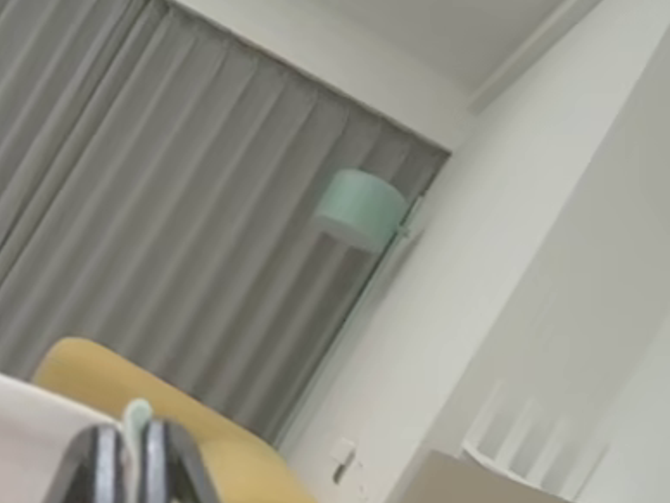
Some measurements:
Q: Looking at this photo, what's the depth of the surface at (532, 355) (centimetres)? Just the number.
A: 175.7
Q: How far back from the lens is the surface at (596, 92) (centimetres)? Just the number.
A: 214.2
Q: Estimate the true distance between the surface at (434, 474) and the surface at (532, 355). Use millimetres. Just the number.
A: 312
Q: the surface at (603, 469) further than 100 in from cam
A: No
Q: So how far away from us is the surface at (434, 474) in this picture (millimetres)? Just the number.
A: 1616
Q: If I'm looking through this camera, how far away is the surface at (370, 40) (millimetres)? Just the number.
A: 3830
